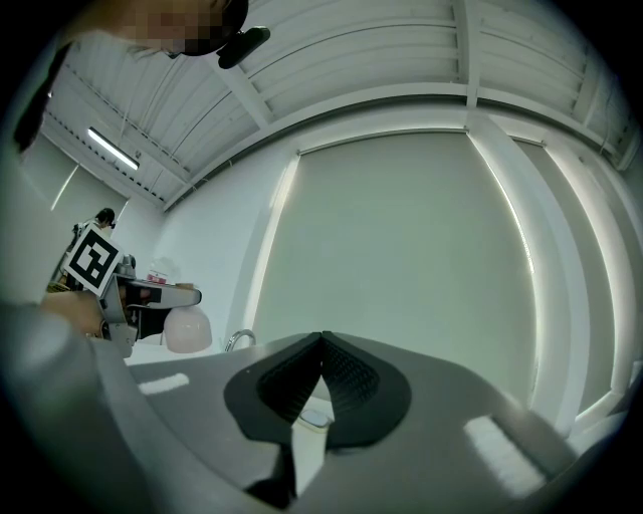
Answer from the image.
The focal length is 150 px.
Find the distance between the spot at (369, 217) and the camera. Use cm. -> Approx. 80.1 centimetres.
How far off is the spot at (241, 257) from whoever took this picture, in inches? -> Approx. 31.8 inches.
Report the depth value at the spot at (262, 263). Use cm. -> Approx. 91.3 centimetres.
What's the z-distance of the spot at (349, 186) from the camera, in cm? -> Approx. 94.2 centimetres.
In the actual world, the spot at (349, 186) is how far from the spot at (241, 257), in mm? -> Approx. 807 millimetres.
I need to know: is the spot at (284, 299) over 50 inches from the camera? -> No.
